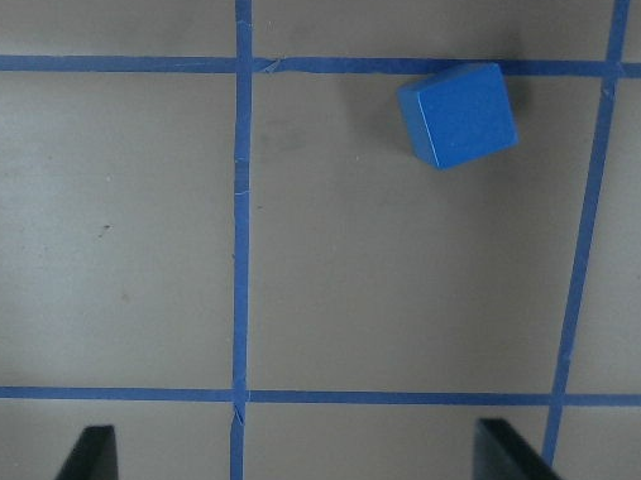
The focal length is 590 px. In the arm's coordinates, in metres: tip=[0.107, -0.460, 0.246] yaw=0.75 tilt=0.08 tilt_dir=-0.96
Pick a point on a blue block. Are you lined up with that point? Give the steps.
Blue block: at (457, 113)
Going straight down, the gripper lands at: (269, 238)
Gap right in the image ≈ 0.107 m
Gap up in the image ≈ 0.083 m
Image right, in the arm's axes = (cos(yaw), sin(yaw)) = (cos(0.75), sin(0.75)) = (0.732, 0.682)
Image up, in the arm's axes = (-sin(yaw), cos(yaw)) = (-0.682, 0.732)
Move = gap right · image right + gap up · image up = 0.107 · (0.732, 0.682) + 0.083 · (-0.682, 0.732) = (0.022, 0.134) m
Goal = tip + move = (0.107, -0.460) + (0.022, 0.134) = (0.129, -0.326) m
Length of the move = √(0.022² + 0.134²) = 0.136 m
Lined up (within 0.02 m)? 0.136 ≥ 0.02, so no
